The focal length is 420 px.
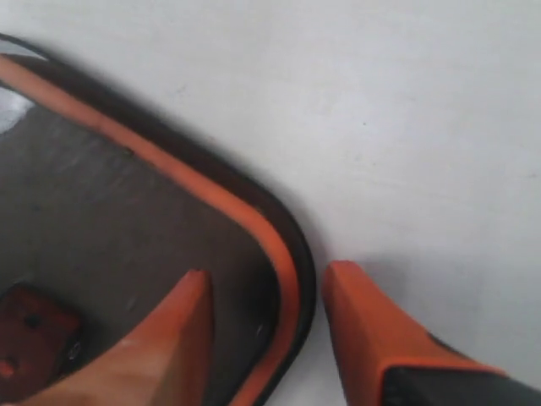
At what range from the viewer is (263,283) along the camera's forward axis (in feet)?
0.437

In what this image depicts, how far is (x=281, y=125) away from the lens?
12.8cm

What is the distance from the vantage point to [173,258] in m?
0.132

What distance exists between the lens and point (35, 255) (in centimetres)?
13.2

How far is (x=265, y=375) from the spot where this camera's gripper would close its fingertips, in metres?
0.026

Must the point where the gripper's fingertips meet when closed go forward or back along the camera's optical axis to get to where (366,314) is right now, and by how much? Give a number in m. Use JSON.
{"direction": "back", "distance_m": 0.032}

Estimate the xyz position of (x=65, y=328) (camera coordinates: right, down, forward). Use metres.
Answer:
(-0.065, 0.046, 0.134)

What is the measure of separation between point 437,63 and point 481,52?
1.3cm

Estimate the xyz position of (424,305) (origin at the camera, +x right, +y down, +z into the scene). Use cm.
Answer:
(5.1, 3.9, 13.7)

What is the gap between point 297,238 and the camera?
130 mm

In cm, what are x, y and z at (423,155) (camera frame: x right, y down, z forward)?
(4.8, -0.9, 12.9)

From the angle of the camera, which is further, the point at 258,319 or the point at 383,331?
the point at 258,319

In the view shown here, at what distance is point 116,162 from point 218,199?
0.034 m

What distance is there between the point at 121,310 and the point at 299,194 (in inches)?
2.71

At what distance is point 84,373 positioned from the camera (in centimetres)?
7.0

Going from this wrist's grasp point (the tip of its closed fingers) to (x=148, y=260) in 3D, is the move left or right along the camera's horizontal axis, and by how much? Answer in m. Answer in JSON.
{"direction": "left", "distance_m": 0.040}

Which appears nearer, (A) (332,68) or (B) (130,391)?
(B) (130,391)

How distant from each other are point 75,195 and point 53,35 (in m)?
0.048

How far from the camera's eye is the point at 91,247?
0.432 ft

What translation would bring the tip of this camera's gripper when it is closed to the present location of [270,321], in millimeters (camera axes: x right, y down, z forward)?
(-1, 10, 14)

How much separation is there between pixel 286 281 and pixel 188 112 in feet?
0.193

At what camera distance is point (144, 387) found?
0.065 meters

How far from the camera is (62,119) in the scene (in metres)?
0.124

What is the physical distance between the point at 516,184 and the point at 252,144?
0.083 m
